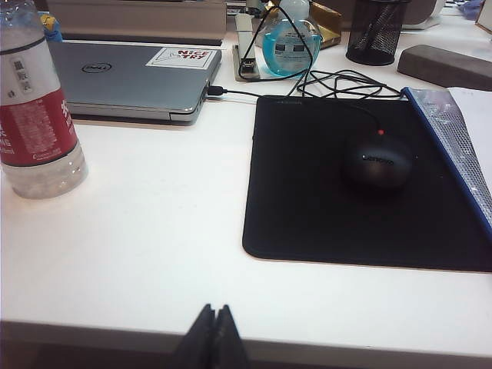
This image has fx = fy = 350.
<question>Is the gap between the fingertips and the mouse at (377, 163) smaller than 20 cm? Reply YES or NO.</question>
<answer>NO</answer>
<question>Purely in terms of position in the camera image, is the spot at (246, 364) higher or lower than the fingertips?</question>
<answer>lower</answer>
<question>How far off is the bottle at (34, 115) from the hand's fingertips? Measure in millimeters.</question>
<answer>246 mm</answer>
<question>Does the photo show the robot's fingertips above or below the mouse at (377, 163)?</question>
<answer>below</answer>
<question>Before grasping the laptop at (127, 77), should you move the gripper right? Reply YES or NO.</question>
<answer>NO</answer>
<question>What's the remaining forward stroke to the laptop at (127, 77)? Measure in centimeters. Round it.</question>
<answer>41 cm</answer>
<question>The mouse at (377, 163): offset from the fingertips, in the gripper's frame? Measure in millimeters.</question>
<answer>114 mm right / 62 mm down / 207 mm forward</answer>
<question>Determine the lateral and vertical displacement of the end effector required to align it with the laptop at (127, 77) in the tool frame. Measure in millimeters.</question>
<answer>166 mm left / 43 mm down</answer>
